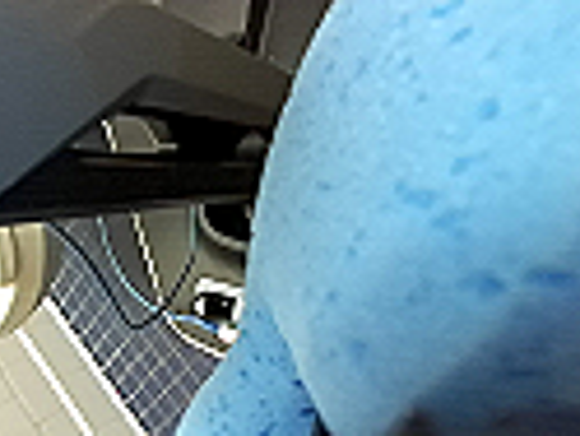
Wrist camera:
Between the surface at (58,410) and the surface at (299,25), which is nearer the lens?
The surface at (299,25).
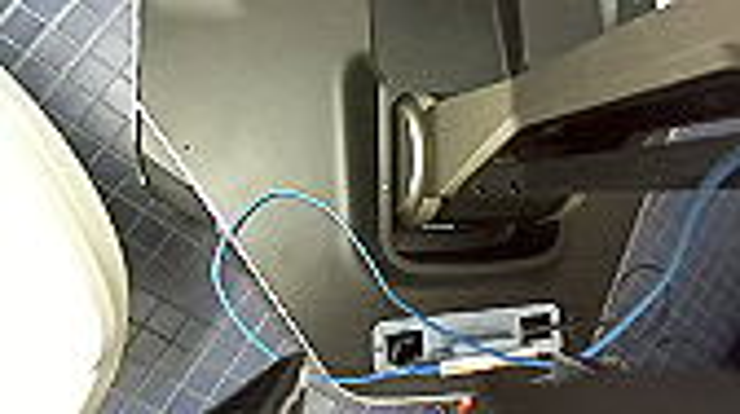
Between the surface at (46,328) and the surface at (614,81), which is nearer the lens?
The surface at (614,81).
